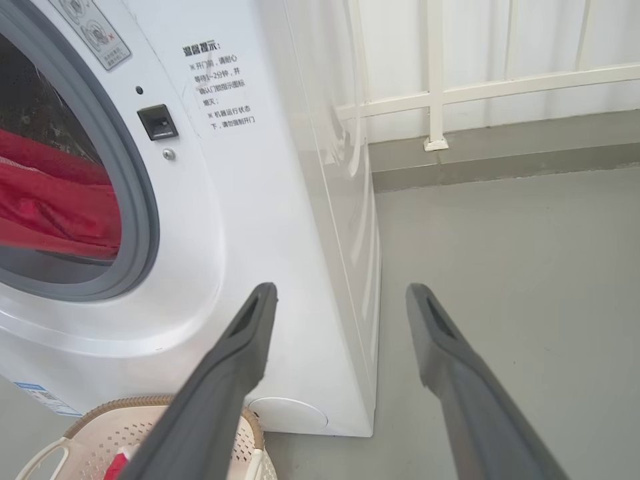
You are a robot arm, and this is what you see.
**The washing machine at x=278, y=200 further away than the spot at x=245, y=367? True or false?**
true

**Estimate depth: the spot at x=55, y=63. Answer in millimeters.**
It's about 222 millimeters away.

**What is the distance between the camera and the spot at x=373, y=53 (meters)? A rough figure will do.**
Maybe 1.08 meters.

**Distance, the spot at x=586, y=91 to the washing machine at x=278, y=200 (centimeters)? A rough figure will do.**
Roughly 136 centimeters.

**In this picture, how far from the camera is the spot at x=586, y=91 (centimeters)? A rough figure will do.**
It's about 110 centimeters away.

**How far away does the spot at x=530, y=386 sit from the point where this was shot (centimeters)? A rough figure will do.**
48 centimeters.

